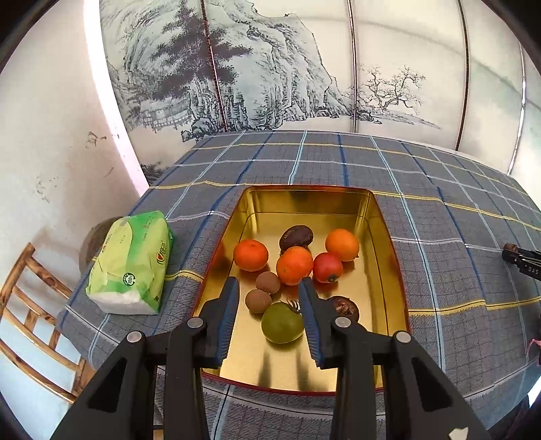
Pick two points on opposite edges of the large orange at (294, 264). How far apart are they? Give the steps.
Real size ~ 4.0 cm
Edge pixels: (279, 277), (309, 252)
Size in pixels = sqrt((309 - 279)**2 + (277 - 252)**2) = 39 px
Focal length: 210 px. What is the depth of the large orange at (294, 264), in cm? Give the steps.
Distance = focal length * real size / size in pixels = 210 * 4.0 / 39 = 21.5 cm
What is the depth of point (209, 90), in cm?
62.1
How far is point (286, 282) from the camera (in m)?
0.205
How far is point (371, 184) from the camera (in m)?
0.349
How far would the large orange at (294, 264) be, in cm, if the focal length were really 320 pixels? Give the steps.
Distance = focal length * real size / size in pixels = 320 * 4.0 / 39 = 32.8 cm
